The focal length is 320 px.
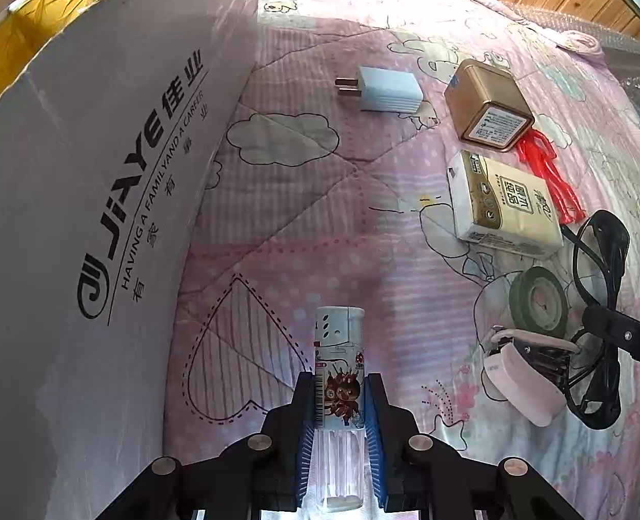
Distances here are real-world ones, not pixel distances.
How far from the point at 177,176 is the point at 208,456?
12.3 cm

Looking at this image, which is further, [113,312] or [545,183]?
[545,183]

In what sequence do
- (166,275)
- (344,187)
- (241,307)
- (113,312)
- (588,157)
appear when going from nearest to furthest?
(113,312) → (166,275) → (241,307) → (344,187) → (588,157)

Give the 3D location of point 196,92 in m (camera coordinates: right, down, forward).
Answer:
(-0.052, -0.072, 0.112)

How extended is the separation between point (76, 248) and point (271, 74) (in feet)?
0.645

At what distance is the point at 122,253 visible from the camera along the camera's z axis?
8.3 cm

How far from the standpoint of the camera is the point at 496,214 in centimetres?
15.3

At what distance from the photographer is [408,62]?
0.229 metres

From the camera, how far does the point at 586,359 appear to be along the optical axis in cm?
15.5

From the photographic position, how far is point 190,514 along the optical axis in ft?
0.183

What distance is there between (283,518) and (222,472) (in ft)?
0.278

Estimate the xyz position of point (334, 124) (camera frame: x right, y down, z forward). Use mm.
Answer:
(8, -87, 189)

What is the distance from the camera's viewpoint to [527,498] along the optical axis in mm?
44

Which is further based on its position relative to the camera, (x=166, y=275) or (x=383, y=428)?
(x=166, y=275)

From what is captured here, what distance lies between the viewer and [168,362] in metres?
0.131

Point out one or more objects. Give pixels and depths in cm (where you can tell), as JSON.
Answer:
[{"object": "white ribbed charger plug", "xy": [385, 89], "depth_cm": 18.5}, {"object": "pink quilted bed", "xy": [319, 199], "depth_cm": 16.8}, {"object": "grey cardboard box", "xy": [57, 220]}]

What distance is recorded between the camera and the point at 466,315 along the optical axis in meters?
0.155
